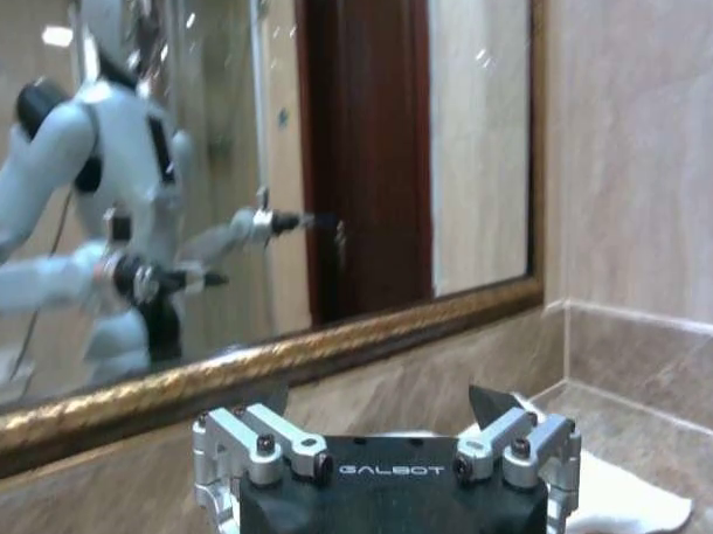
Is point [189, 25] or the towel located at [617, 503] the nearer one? The towel located at [617, 503]
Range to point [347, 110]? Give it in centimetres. Around 144.5cm
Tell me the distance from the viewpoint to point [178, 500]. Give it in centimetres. Around 38.1cm
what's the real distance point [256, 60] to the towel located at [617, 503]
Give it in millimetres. Around 1923mm
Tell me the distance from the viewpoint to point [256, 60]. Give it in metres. Around 1.890m
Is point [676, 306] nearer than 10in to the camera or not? No
